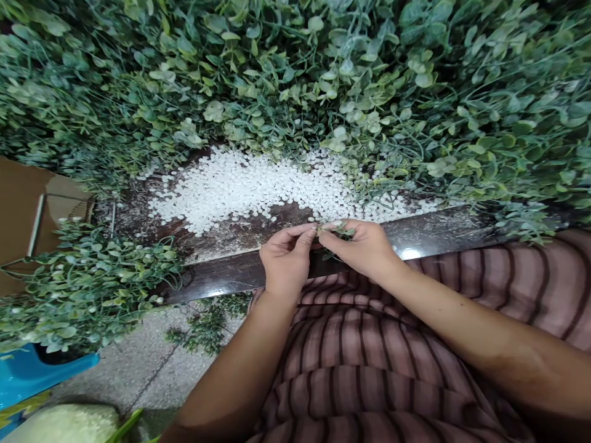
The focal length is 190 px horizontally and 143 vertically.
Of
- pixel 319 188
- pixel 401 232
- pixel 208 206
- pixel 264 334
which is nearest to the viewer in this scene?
pixel 264 334

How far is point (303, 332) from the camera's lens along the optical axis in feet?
0.85

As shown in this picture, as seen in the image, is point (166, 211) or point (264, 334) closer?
point (264, 334)

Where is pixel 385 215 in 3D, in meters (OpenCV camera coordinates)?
(0.127, -0.011, 0.272)

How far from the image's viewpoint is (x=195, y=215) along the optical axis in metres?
0.34

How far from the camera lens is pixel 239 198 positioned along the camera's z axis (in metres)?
0.32

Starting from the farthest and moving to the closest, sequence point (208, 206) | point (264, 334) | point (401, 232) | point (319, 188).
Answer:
point (208, 206), point (319, 188), point (401, 232), point (264, 334)

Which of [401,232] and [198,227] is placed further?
[198,227]

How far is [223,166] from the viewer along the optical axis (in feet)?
1.14

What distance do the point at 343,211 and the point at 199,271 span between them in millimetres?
262

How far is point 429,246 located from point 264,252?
0.701 feet

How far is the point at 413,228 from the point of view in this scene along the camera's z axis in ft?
0.84

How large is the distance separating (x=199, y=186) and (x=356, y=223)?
289 millimetres

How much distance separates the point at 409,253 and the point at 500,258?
0.09 meters

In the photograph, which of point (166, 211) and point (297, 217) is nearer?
point (297, 217)

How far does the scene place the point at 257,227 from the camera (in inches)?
12.37

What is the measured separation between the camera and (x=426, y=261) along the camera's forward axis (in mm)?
280

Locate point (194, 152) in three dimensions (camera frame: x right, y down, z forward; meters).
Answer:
(-0.195, -0.177, 0.378)

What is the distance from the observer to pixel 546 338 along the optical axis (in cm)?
15.6

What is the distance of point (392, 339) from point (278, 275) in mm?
156

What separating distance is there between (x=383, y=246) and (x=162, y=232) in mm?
369

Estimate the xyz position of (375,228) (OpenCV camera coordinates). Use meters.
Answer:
(0.086, 0.010, 0.207)

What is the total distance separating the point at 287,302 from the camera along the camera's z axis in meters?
0.22
